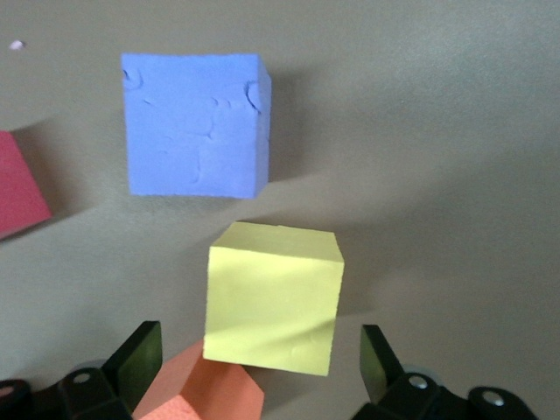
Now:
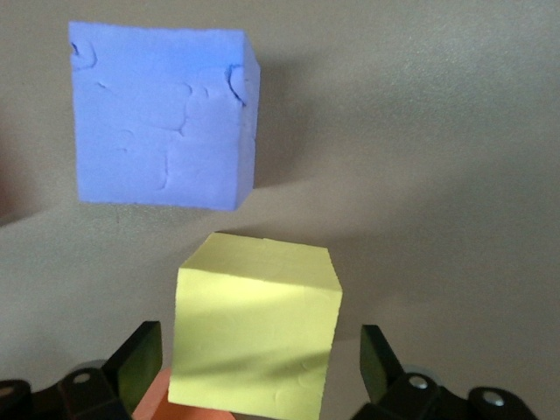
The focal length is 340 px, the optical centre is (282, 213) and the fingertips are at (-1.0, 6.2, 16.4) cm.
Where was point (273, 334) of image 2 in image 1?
[287, 300]
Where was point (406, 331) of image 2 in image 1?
[407, 306]
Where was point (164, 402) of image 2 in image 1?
[200, 360]
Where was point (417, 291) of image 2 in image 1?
[415, 269]
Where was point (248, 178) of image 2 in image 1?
[264, 173]
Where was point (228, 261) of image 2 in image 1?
[250, 241]
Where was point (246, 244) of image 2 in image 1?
[263, 230]
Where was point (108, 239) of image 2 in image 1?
[146, 230]
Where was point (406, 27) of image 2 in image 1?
[395, 38]
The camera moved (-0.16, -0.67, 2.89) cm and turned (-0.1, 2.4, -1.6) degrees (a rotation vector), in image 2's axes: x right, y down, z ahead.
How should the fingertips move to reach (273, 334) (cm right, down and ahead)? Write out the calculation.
In image 1: (287, 300)
Lens distortion: small
With the camera's turn undone = (287, 300) rotated by (0.1, -2.4, 1.6) degrees = (270, 299)
Shift in y = 299 − 334 = -35 px
Pixels from centre = 299 − 213 = 86 px
Depth = (focal length × move down − pixels from centre × move ahead) ÷ shift = (340 × (-0.67) − 86 × 2.89) ÷ (-35) = (-227.8 − 248.54) ÷ (-35) = -476.34 ÷ (-35) = 13.6 cm
Right of the camera = (x − centre x) × depth ÷ focal length = (273 − 282) × 13.6 ÷ 340 = -0.4 cm
Down from the camera = (y − centre y) × depth ÷ focal length = (334 − 213) × 13.6 ÷ 340 = 4.8 cm
Offset = (right, down, depth) − fingertips = (-0.4, 4.8, 13.6) − (-1.0, 6.2, 16.4) = (0.6, -1.4, -2.8) cm
Is that point where the fingertips would close? maybe
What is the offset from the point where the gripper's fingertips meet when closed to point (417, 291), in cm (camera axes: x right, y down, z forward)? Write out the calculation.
In image 1: (415, 269)
Lens distortion: small
With the camera's turn undone = (415, 269) rotated by (0.1, -2.4, 1.6) degrees = (397, 271)
Shift in x = 397 − 417 = -20 px
Pixels from centre = 397 − 282 = 115 px
Depth = (focal length × move right − pixels from centre × move ahead) ÷ shift = (340 × (-0.16) − 115 × 2.89) ÷ (-20) = (-54.4 − 332.35) ÷ (-20) = -386.75 ÷ (-20) = 19.3 cm
Right of the camera = (x − centre x) × depth ÷ focal length = (417 − 282) × 19.3 ÷ 340 = 7.7 cm
Down from the camera = (y − centre y) × depth ÷ focal length = (291 − 213) × 19.3 ÷ 340 = 4.4 cm
Offset = (right, down, depth) − fingertips = (7.7, 4.4, 19.3) − (-1.0, 6.2, 16.4) = (8.7, -1.8, 2.9) cm
Is that point where the fingertips would close? no
